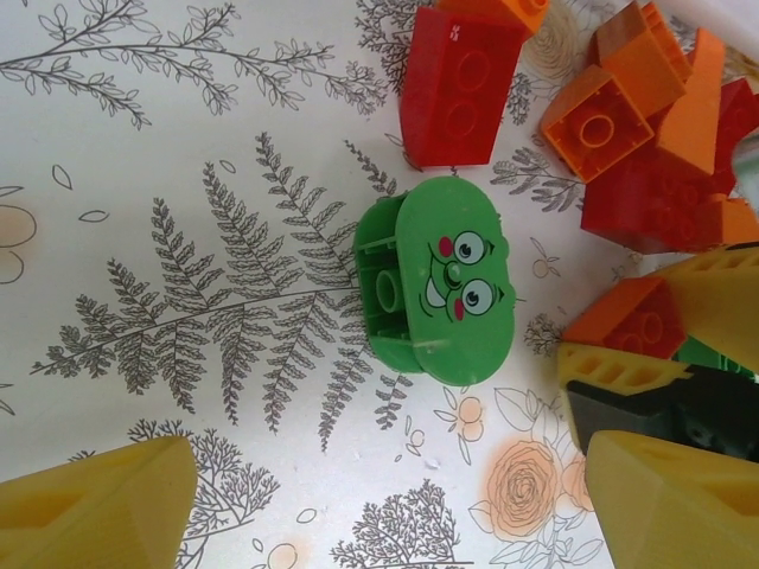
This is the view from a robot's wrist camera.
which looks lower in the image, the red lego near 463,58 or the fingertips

the fingertips

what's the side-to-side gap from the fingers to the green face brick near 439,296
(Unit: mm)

14 millimetres to the right

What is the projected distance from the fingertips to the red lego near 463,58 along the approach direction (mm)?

96 millimetres

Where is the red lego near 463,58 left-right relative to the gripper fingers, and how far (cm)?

2.3 centimetres to the right

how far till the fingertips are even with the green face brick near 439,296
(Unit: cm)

5.0 centimetres

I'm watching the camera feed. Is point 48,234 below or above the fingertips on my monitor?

above

